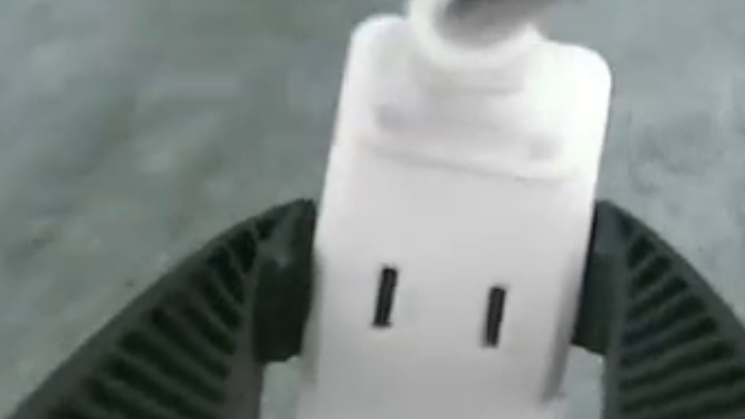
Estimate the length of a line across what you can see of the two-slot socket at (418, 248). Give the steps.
True size ≈ 3.3 cm
Opposite edges: (317, 230), (581, 278)
Size in the image = √((581 − 317)² + (278 − 230)²) = 268 px
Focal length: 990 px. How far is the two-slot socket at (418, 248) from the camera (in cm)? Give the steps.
Distance from the camera = focal length × true size ÷ size in the image = 990 × 3.3 ÷ 268 = 12.2 cm
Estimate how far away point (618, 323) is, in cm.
10.6
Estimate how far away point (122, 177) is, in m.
0.17
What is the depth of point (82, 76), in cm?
16.7
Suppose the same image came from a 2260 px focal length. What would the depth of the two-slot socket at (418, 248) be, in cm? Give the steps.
Distance from the camera = focal length × true size ÷ size in the image = 2260 × 3.3 ÷ 268 = 27.8 cm
